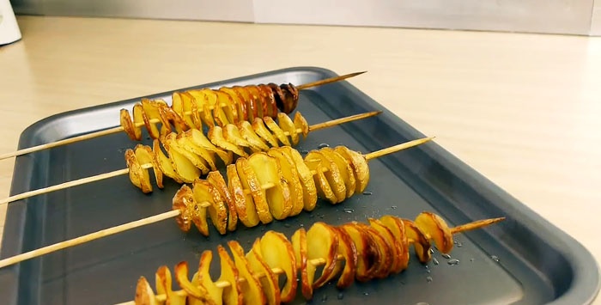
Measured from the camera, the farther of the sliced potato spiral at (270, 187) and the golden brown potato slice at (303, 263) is the sliced potato spiral.
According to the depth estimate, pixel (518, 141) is 69 cm from the camera.
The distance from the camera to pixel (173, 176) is 66 cm.
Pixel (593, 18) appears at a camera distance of 88 cm.
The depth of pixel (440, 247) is 55 cm.
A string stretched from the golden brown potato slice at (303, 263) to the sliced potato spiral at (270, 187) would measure 9 cm.
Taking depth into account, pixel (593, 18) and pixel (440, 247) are 42 cm apart.
